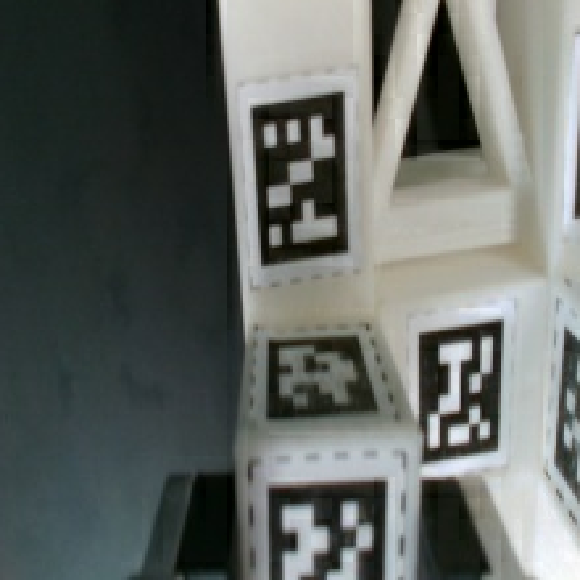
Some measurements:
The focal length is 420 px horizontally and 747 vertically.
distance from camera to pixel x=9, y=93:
18.0 cm.
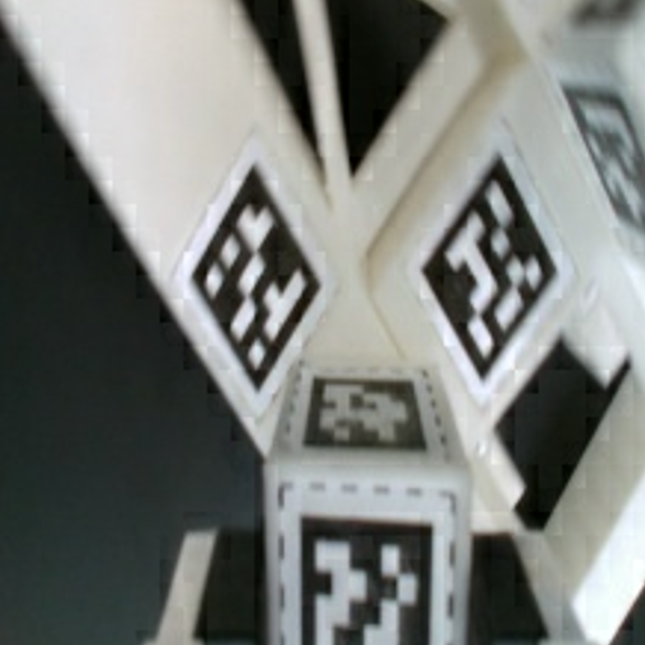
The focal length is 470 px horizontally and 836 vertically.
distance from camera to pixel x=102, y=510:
22.1 cm.
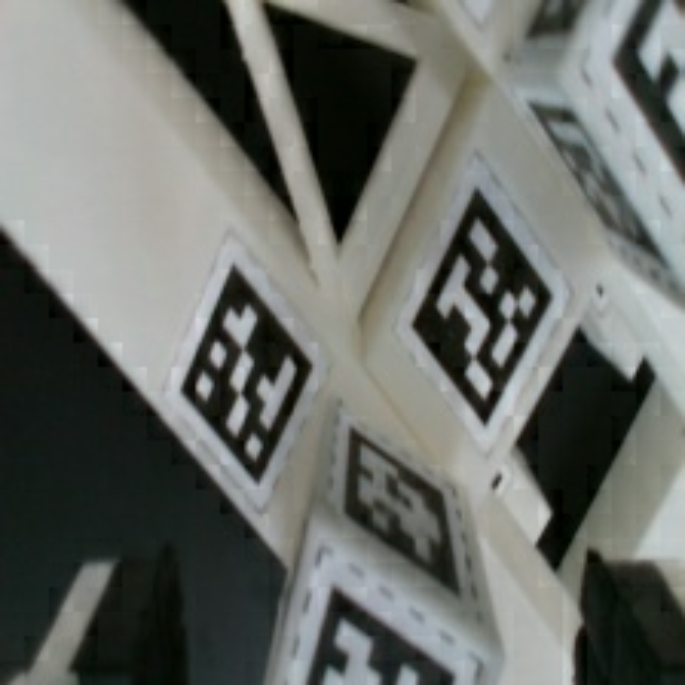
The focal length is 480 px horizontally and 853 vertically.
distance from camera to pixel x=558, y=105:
7.0 cm.
